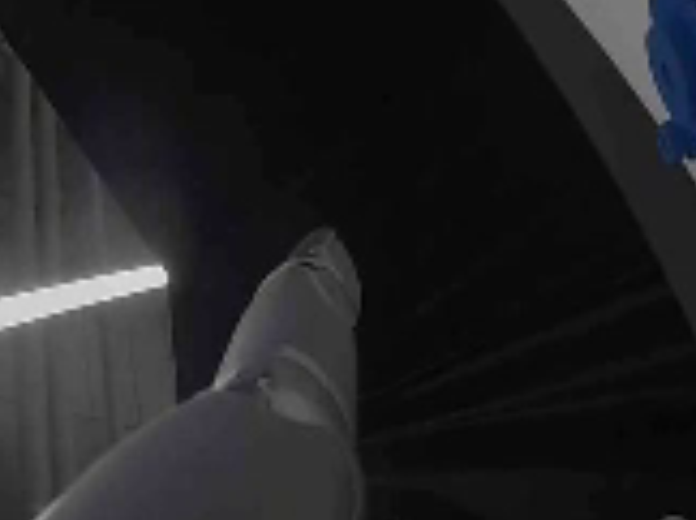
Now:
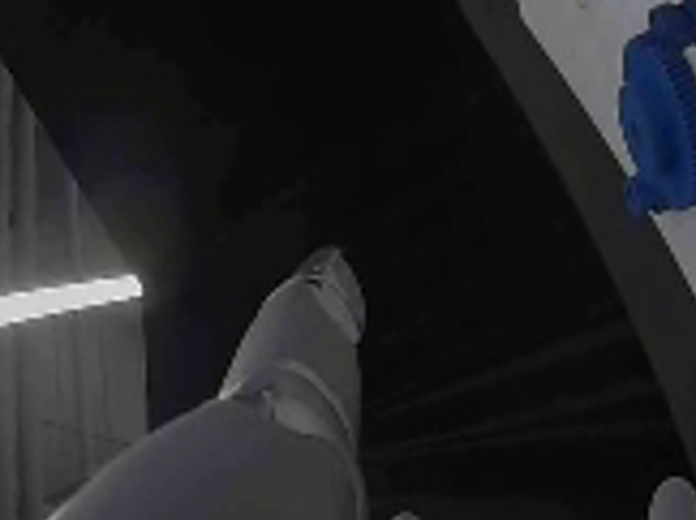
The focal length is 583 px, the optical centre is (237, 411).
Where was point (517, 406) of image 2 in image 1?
[551, 375]
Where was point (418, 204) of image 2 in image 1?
[444, 175]
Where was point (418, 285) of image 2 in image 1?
[447, 258]
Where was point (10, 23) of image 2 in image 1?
[25, 21]
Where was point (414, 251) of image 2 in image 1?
[441, 223]
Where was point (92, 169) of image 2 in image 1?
[114, 160]
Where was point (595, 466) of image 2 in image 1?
[632, 433]
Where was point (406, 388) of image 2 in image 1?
[437, 363]
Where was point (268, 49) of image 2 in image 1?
[286, 28]
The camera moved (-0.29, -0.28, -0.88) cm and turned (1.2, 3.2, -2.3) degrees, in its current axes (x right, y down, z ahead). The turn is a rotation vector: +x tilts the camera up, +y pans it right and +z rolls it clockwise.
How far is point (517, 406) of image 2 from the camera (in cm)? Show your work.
Same point in image 1: (551, 375)
Lens distortion: too large to triangulate
Estimated depth: about 110.5 cm
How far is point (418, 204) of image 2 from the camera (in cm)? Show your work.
Same point in image 1: (444, 175)
Lens distortion: too large to triangulate
Estimated depth: about 134.0 cm
